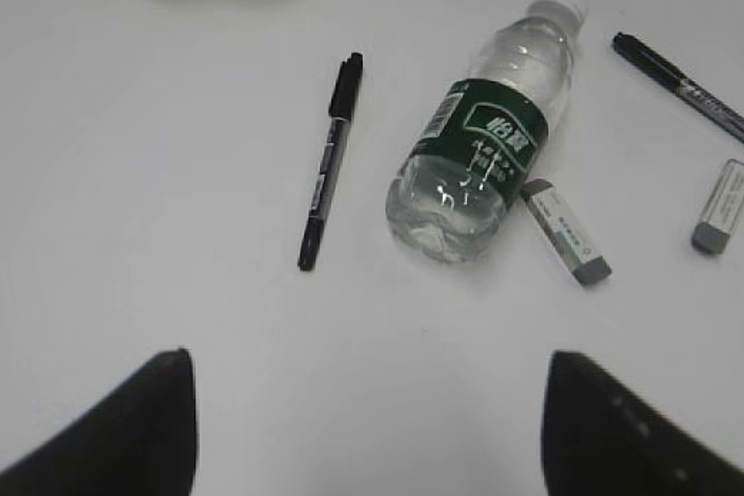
lateral correction for the bottle at (454, 189):
0.045 meters right.
lateral correction for the glossy black pen at (353, 67):
0.003 meters left.
lateral correction for the grey-and-white eraser at (717, 220):
0.189 meters right.
end effector to the glossy black pen at (353, 67) axial:
0.318 meters.
